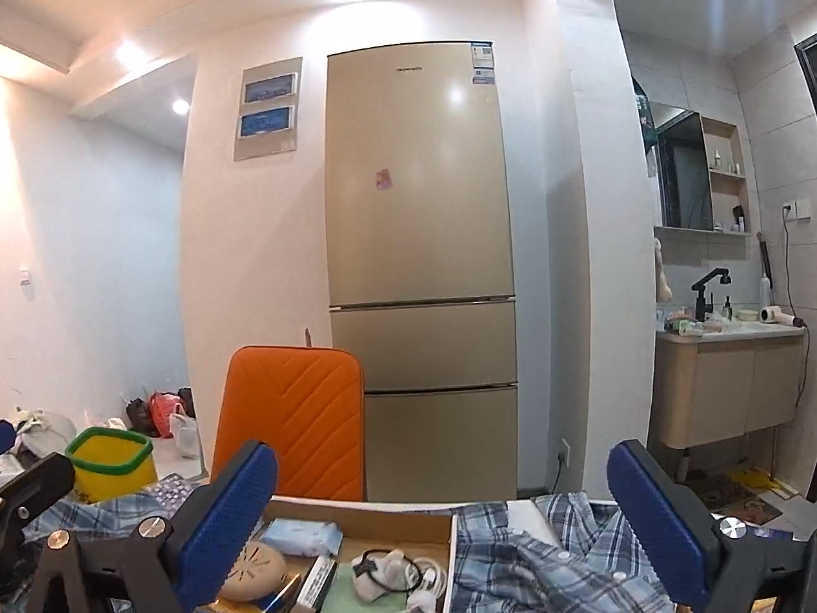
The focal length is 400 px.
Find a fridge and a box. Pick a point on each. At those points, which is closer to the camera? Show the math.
Fridge: pixel (417, 193), depth ≈ 104.8 cm
Box: pixel (420, 533), depth ≈ 38.5 cm
Depths: 38.5 < 104.8
Closer to the camera: box
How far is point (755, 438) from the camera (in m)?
1.584
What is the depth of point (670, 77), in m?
1.456
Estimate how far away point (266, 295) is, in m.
1.588
